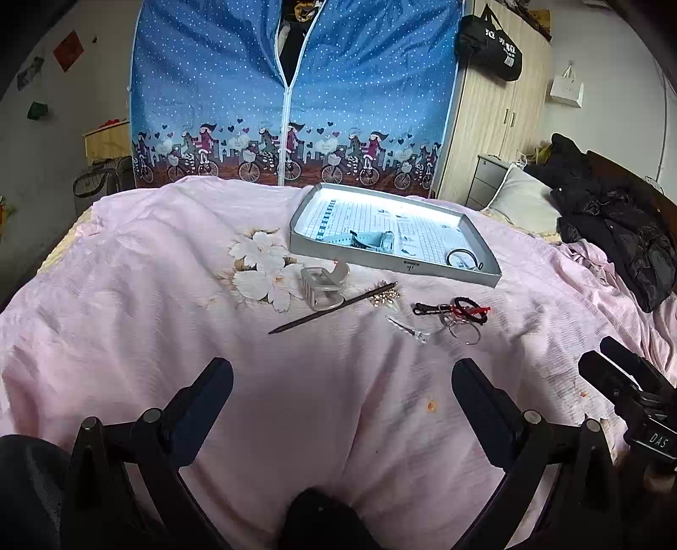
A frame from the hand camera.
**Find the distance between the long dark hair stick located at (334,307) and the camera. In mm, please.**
296 millimeters, roughly.

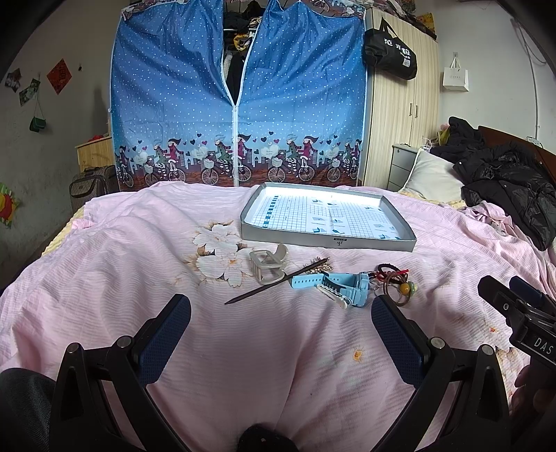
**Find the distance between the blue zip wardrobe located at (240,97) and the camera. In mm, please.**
933 millimeters, roughly.

